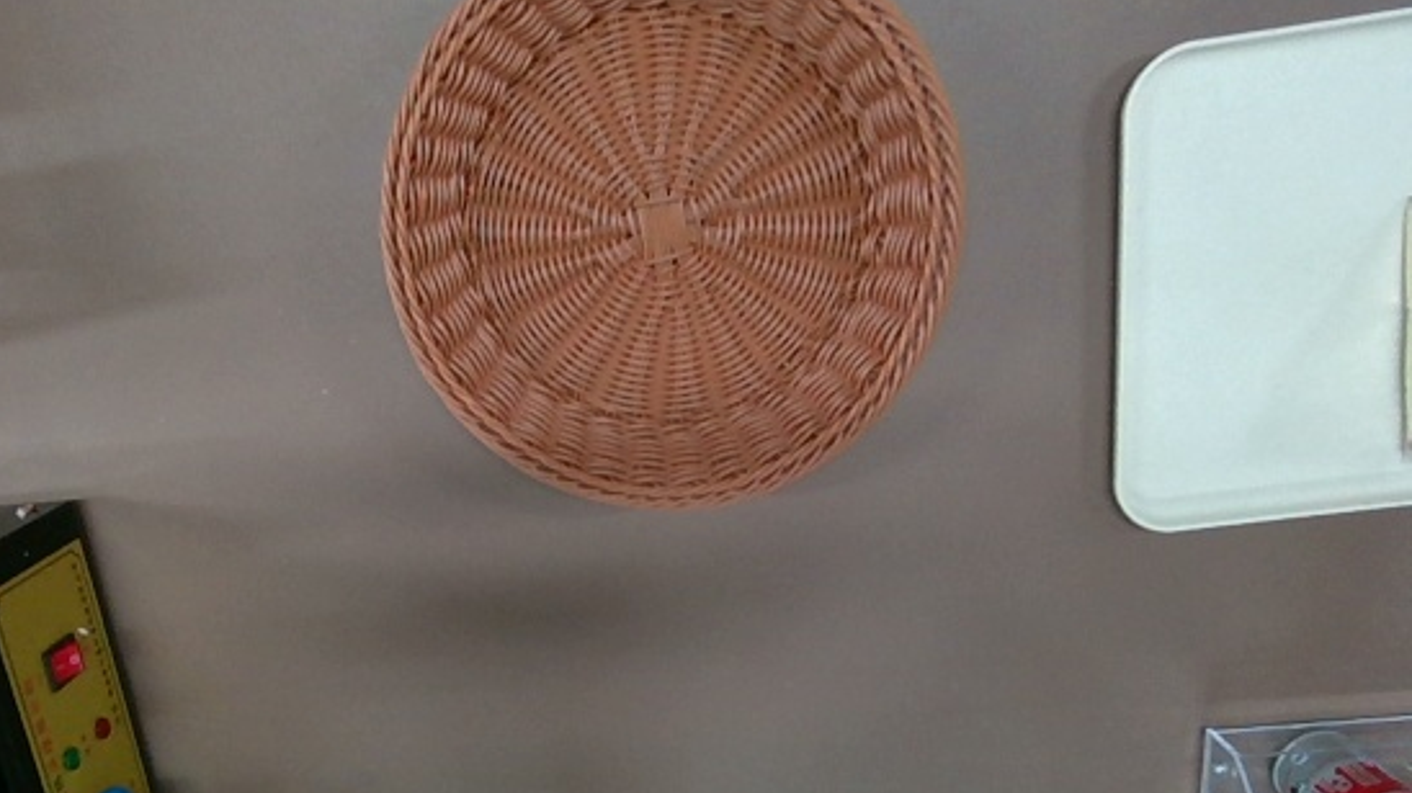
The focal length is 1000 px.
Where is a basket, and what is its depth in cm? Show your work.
Location: (671, 202)
Endpoints: (385, 205), (959, 205)
Size in the image = 959 - 385 = 574 px
Real size ≈ 28.6 cm
Distance = focal length × real size / size in the image = 1000 × 28.6 / 574 = 49.8 cm
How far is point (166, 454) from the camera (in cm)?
61.6
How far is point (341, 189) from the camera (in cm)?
56.1
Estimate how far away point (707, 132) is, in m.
0.529
